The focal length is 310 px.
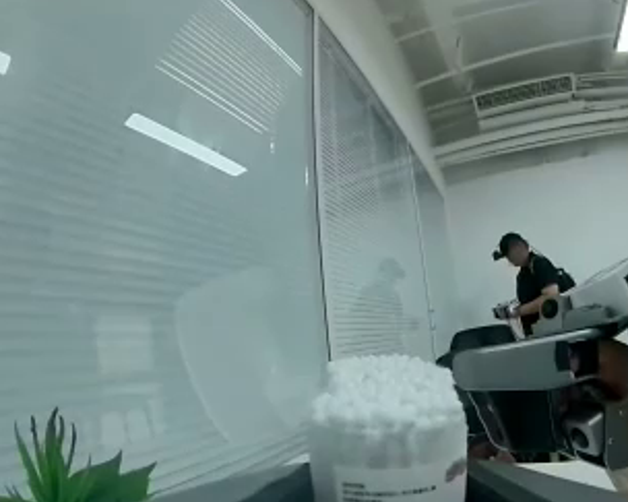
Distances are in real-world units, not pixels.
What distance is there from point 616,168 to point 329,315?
3.160 metres

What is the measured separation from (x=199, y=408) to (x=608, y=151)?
3612 millimetres

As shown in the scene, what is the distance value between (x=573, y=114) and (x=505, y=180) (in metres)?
0.876

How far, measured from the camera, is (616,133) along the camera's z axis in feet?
7.020

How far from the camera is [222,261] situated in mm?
608

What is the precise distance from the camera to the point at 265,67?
0.849m

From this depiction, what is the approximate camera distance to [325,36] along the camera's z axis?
122.5cm

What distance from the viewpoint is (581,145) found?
7.628 ft

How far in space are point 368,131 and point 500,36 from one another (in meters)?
1.813

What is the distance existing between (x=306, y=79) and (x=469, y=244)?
7.422 ft

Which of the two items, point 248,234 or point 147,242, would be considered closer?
point 147,242

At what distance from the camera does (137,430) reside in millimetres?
390

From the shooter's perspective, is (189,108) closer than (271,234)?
Yes

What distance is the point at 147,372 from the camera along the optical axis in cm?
43.5

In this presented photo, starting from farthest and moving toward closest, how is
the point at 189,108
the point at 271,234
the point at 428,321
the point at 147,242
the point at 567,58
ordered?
the point at 567,58, the point at 428,321, the point at 271,234, the point at 189,108, the point at 147,242

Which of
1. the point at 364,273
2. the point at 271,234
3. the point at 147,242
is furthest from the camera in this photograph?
the point at 364,273

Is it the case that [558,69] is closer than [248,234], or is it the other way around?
[248,234]

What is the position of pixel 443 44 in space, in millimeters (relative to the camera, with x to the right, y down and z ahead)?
(906, -1662, 2156)

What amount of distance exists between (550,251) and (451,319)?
3.901ft

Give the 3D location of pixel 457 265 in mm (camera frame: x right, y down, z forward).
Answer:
(1314, 105, 2686)

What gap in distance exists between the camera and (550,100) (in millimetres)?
2022

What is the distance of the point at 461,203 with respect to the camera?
2.839 metres

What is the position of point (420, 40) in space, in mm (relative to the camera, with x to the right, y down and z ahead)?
(761, -1746, 2276)
